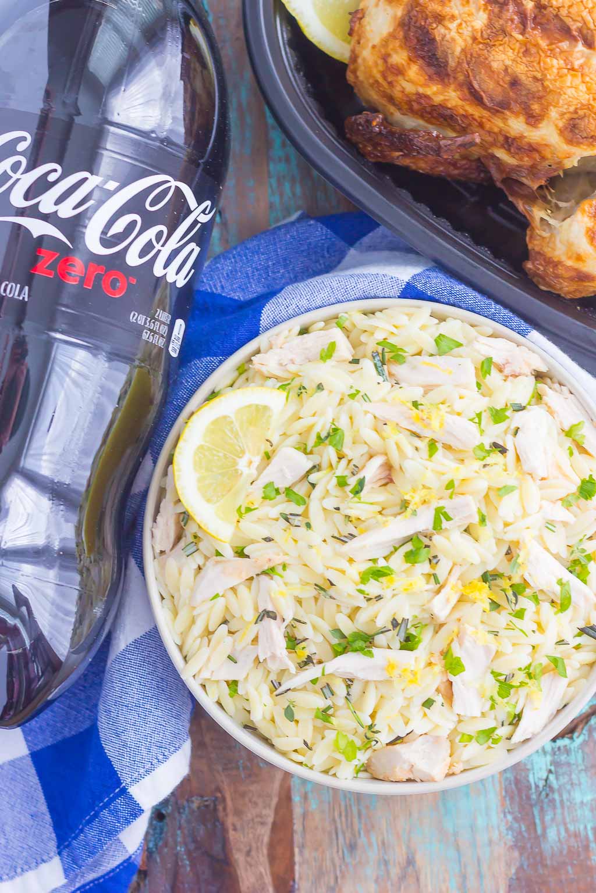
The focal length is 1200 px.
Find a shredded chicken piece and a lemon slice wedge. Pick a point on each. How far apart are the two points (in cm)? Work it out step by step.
Shredded chicken piece: at (355, 668), depth ~ 46.8 cm
Lemon slice wedge: at (223, 456), depth ~ 47.6 cm
Difference across the image ~ 9.8 cm
Depth difference = 47.6 - 46.8 = 0.8 cm
Total distance = sqrt(difference across the image**2 + depth difference**2) = sqrt(9.8**2 + 0.8**2) = 9.8 cm
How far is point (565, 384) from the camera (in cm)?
50.2
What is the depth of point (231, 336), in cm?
53.1
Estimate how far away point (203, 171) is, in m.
0.482
